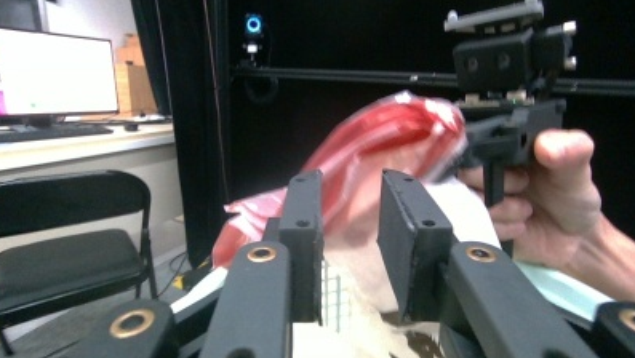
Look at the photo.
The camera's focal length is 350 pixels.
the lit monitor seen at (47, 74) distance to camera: 149.3 centimetres.
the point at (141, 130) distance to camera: 173.8 centimetres.
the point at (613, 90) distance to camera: 94.7 centimetres.
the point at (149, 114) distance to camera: 216.0 centimetres.
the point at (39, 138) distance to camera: 139.3 centimetres.
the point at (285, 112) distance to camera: 156.7 centimetres.
